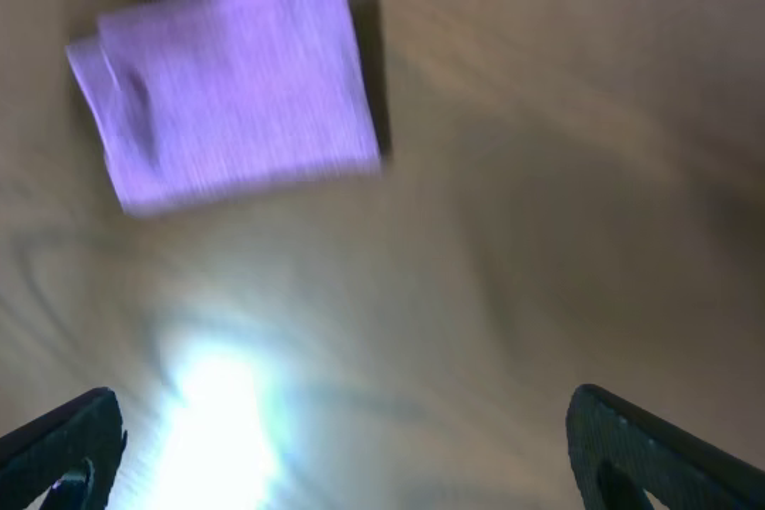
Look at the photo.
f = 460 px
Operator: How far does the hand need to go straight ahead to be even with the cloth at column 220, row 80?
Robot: 20.3 centimeters
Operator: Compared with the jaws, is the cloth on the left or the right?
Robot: left
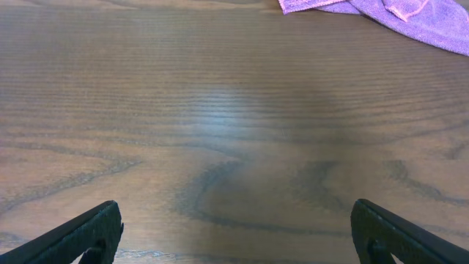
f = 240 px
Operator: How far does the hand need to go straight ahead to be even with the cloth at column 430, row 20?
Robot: 22.4 centimeters
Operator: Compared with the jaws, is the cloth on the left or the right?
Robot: right
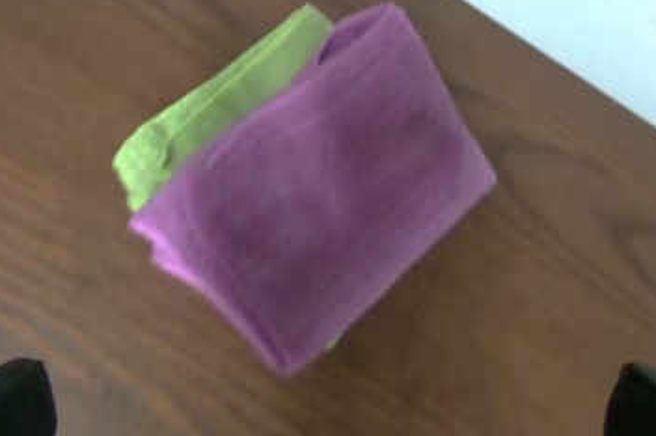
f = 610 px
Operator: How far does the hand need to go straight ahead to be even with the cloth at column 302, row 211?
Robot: 17.3 centimeters
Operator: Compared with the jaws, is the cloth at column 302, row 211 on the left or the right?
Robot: left
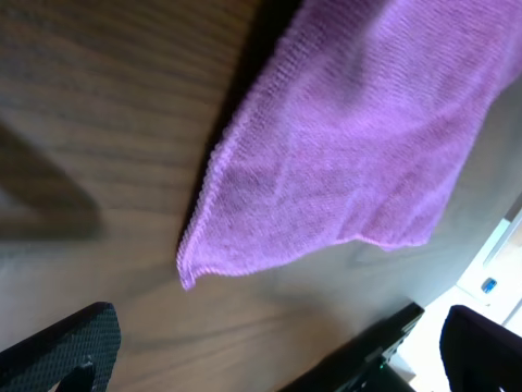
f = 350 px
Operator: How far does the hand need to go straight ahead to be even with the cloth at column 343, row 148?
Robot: 8.3 centimeters
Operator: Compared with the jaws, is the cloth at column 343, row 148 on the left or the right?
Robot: right
